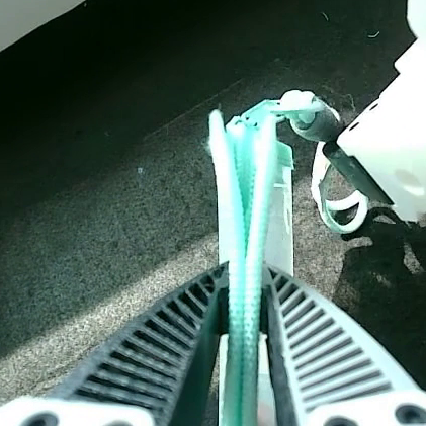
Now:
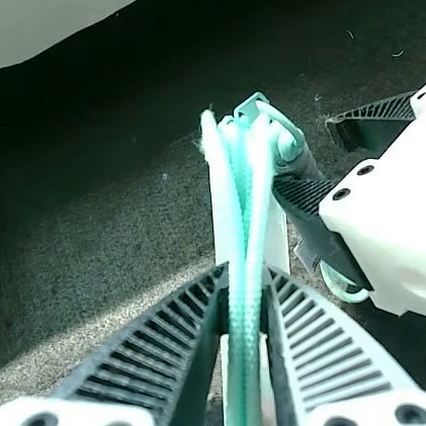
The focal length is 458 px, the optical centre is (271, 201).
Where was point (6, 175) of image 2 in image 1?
out of view
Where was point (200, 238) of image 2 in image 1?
[179, 232]
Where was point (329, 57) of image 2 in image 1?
[304, 41]
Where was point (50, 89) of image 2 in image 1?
[17, 85]
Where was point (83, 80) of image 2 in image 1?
[52, 74]
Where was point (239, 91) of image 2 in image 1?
[212, 79]
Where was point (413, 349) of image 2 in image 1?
[398, 335]
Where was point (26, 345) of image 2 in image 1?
[4, 350]
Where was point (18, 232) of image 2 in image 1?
out of view
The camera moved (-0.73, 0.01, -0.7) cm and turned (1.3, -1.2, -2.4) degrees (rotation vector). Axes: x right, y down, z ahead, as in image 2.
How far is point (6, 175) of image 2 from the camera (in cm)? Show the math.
Same point in image 1: out of view, so can't triangulate
Estimated depth ≈ 34.0 cm
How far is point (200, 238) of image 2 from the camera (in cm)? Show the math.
Same point in image 1: (179, 232)
Lens distortion: small
Without the rotation = (179, 232) rotated by (-1.3, 1.2, 2.4) degrees = (187, 239)
Shift in x = 187 - 200 = -13 px
Pixels from centre = 187 - 271 = -84 px
Depth = (focal length · move right - pixels from centre · move ahead) / shift = (458 · (-0.73) - (-84) · (-0.7)) / (-13) = (-334.34 - 58.8) / (-13) = -393.14 / (-13) = 30.2 cm
